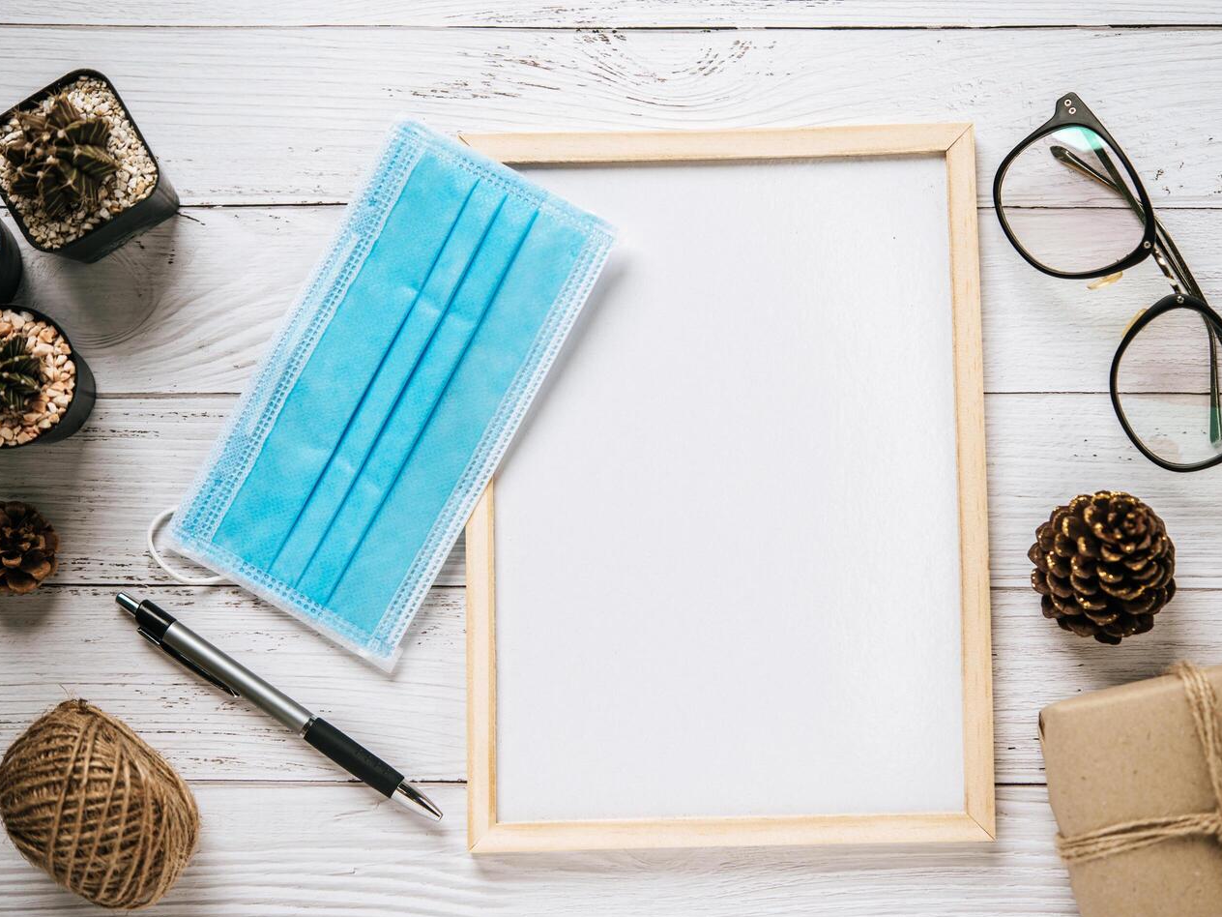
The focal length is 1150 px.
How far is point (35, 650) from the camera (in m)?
0.422
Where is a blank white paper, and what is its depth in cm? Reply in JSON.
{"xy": [741, 503], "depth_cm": 41.8}
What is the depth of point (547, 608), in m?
0.418
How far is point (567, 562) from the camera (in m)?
0.418
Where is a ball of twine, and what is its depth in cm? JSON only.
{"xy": [96, 807], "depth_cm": 37.3}
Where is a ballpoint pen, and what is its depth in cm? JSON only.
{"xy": [271, 701], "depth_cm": 41.4}
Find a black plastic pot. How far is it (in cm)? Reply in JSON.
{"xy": [115, 224], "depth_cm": 39.6}
